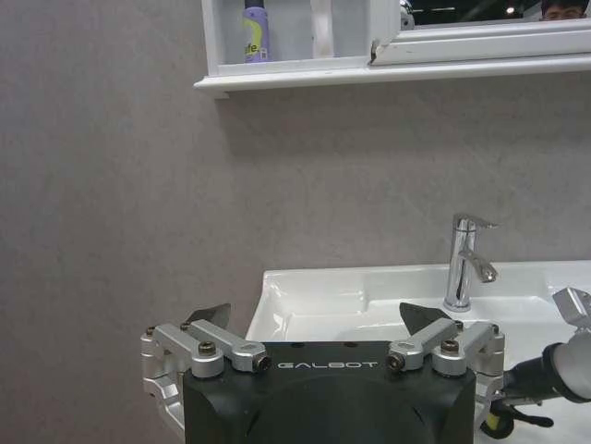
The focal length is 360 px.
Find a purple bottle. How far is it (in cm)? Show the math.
Pixel: (255, 20)
Edges: (246, 31), (268, 30)
Size in pixels = √((268 - 246)² + (31 - 30)²) = 22 px
Real size ≈ 3.8 cm
Distance = focal length × real size / size in pixels = 360 × 3.8 / 22 = 62.2 cm
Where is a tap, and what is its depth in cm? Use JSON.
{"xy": [466, 224], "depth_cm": 65.3}
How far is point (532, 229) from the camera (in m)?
0.75
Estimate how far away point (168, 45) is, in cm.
69.5
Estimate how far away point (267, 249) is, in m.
0.78
